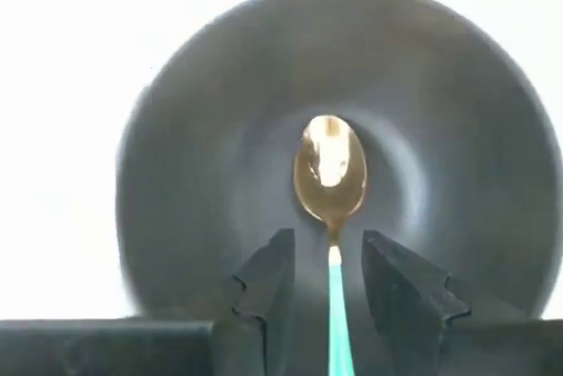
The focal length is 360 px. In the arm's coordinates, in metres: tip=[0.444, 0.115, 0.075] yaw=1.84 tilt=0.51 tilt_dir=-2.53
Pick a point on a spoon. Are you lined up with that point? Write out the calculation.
Spoon: at (342, 197)
Going straight down, the gripper lands at: (341, 237)
Gap right in the picture ≈ 0.002 m
Gap up in the picture ≈ 0.017 m
Picture right, in the arm's axes = (cos(yaw), sin(yaw)) = (cos(1.84), sin(1.84)) = (-0.266, 0.964)
Picture up, in the arm's axes = (-sin(yaw), cos(yaw)) = (-0.964, -0.266)
Move = gap right × picture right + gap up × picture up = 0.002 × (-0.266, 0.964) + 0.017 × (-0.964, -0.266) = (-0.017, -0.003) m
Target = tip + move = (0.444, 0.115) + (-0.017, -0.003) = (0.427, 0.112) m
Length of the move = √((-0.017)² + (-0.003)²) = 0.017 m
Lined up (within 0.02 m)? 0.017 < 0.02, so yes
